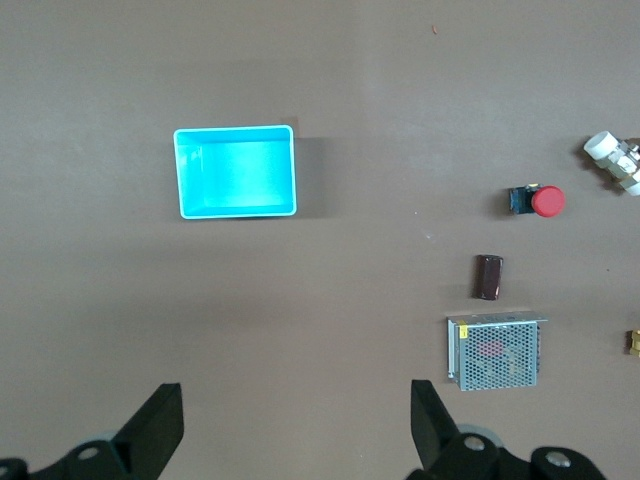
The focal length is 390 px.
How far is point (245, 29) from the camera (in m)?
0.51
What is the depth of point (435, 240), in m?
0.56
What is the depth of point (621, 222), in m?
0.55
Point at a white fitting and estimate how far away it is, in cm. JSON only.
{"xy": [601, 144], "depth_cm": 50.5}
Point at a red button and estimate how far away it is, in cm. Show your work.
Pixel: (547, 202)
Opposite edges: (532, 202), (564, 202)
Size in pixels = 564 − 532 = 32 px
Actual size ≈ 3.9 cm
Distance = focal length × actual size ÷ size in pixels = 390 × 3.9 ÷ 32 = 47.5 cm
